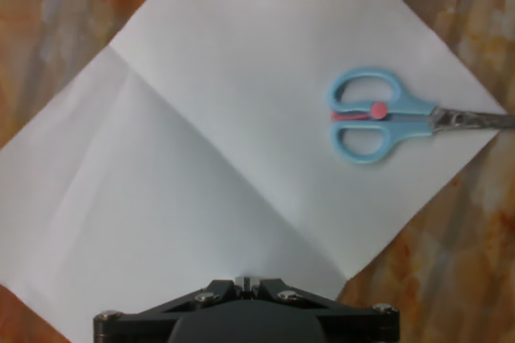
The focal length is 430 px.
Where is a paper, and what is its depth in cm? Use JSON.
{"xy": [173, 184], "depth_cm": 26.0}
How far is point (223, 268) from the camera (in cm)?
26.4
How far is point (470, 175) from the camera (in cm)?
27.1
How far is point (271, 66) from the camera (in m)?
0.26
